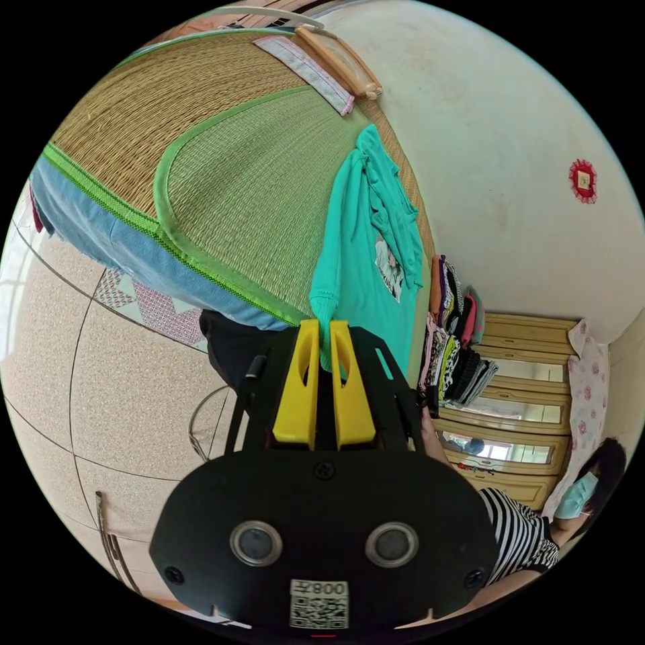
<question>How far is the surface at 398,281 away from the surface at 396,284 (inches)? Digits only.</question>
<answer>0.9</answer>
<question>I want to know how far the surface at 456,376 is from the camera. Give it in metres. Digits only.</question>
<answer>1.614</answer>
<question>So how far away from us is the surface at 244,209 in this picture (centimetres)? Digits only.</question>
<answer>24.9</answer>
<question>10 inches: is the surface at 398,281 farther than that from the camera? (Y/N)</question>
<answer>Y</answer>
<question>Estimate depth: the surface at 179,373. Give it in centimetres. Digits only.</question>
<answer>79.2</answer>
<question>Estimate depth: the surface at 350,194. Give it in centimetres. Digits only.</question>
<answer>41.7</answer>
